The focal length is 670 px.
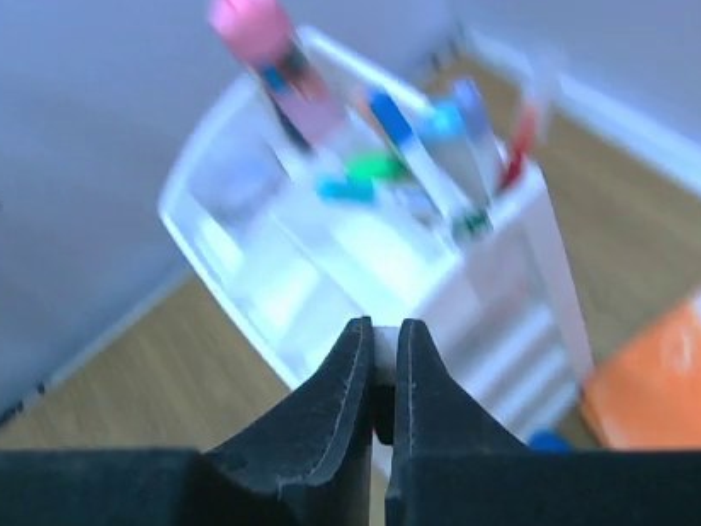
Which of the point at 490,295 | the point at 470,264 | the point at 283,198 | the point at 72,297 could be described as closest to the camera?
the point at 470,264

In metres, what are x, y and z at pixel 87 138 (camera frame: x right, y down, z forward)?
(-0.260, -0.124, 0.689)

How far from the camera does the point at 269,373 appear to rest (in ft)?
2.18

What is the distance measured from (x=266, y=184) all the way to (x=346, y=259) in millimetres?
74

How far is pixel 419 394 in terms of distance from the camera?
99mm

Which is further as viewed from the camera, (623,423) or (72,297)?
(72,297)

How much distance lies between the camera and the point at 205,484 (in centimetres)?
4.1

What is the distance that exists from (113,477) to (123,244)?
2.573 feet

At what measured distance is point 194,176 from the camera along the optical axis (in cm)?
48.2

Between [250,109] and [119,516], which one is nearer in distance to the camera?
[119,516]

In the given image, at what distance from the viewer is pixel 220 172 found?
1.510ft

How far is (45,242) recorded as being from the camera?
0.73 metres

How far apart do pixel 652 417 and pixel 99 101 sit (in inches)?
22.58

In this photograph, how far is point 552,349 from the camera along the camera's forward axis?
18.00 inches

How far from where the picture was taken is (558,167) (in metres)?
0.66

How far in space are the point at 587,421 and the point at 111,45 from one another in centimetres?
54.2

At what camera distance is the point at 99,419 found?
0.72 metres

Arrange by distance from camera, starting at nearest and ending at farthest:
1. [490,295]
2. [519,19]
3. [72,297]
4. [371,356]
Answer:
[371,356], [490,295], [519,19], [72,297]

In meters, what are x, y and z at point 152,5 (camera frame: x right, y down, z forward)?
(-0.186, -0.243, 0.644)

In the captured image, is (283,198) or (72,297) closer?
(283,198)

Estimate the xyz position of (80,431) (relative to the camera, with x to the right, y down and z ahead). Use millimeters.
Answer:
(-278, 175, 724)

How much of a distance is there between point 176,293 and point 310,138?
375 mm

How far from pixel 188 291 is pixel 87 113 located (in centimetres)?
21.7
